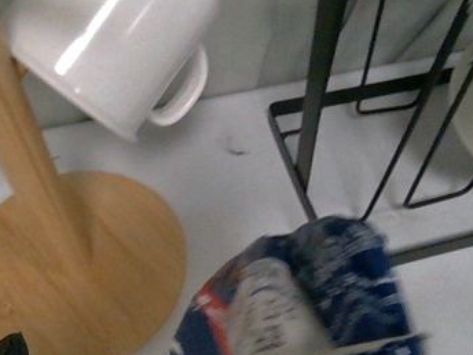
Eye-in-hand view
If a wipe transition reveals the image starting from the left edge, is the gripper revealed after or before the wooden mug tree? After
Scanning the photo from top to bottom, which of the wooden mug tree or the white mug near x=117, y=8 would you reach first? The white mug
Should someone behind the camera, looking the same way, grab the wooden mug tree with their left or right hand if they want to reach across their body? Right
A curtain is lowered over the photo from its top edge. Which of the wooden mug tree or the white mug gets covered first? The white mug
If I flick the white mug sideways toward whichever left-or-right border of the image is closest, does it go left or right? Left
